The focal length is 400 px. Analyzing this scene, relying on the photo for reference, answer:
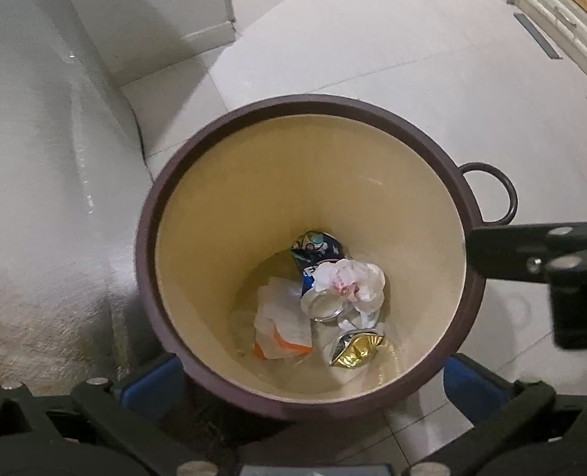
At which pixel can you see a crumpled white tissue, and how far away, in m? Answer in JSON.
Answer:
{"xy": [351, 281], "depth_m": 0.422}

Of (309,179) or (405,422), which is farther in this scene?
(405,422)

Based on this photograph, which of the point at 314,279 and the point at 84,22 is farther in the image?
the point at 84,22

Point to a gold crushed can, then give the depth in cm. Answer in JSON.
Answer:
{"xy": [360, 345], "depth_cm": 45.3}

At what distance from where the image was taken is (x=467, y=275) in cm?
25.9

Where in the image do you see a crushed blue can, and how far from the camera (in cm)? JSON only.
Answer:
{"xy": [314, 249], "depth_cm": 47.6}

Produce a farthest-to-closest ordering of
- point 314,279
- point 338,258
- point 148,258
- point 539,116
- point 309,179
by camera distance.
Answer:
point 539,116 > point 338,258 > point 314,279 > point 309,179 > point 148,258

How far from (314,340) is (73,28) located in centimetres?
72.5

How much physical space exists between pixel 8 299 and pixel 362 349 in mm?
374

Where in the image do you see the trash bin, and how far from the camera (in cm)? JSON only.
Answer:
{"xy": [304, 143], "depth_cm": 35.1}

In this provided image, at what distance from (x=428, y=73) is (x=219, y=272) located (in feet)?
2.944

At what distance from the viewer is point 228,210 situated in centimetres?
37.6

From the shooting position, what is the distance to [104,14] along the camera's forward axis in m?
0.796

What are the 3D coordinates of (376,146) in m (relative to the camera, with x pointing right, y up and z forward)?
(0.071, 0.079, 0.330)

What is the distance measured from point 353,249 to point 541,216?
627 mm

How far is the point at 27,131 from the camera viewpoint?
1.071ft

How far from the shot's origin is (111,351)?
13.63 inches

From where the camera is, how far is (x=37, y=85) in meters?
0.381

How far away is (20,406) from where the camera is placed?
72 mm

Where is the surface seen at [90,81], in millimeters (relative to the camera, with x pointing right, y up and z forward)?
(-377, 296, 622)

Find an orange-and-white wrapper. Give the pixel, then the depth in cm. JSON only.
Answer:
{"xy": [280, 329], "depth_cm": 45.8}

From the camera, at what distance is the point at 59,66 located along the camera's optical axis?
483 millimetres
